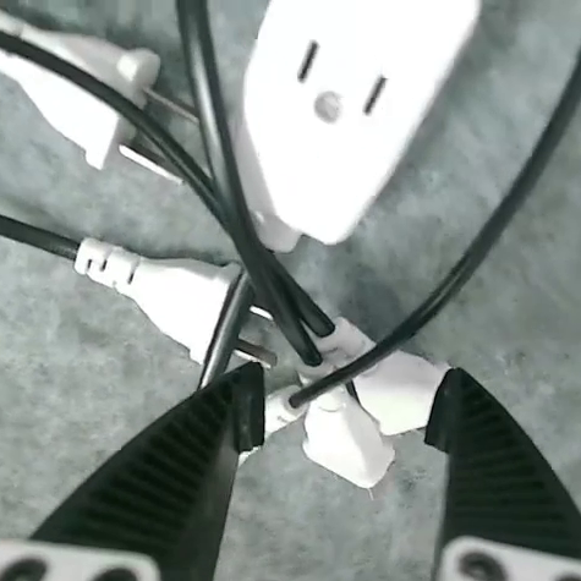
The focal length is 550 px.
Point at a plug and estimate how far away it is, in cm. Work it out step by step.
Pixel: (179, 292)
Edges: (76, 256), (219, 314)
Span in the image = sqrt((219 - 76)^2 + (314 - 256)^2) = 154 px
Actual span ≈ 3.8 cm
Depth = focal length * actual span / span in the image = 550 * 3.8 / 154 = 13.6 cm
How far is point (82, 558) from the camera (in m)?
0.072
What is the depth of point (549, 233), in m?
0.124
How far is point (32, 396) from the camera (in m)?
0.166
